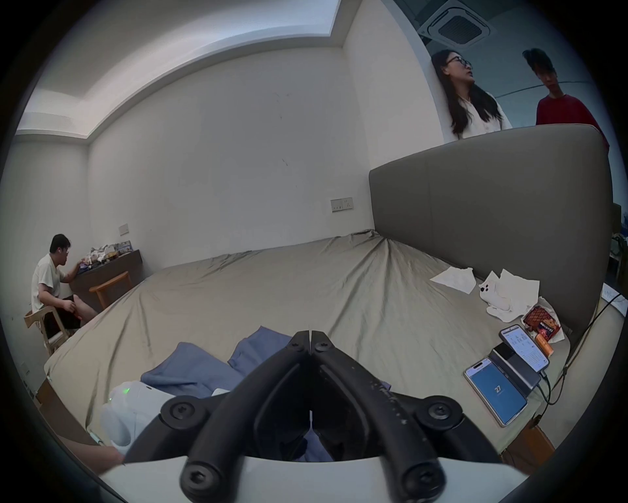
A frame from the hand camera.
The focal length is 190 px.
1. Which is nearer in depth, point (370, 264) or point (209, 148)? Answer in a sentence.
For point (370, 264) versus point (209, 148), closer to the camera is point (370, 264).
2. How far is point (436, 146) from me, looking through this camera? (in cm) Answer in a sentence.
Point (436, 146) sits 58.7 cm from the camera.
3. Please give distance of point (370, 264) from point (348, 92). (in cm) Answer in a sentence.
The distance from point (370, 264) to point (348, 92) is 146.3 cm.
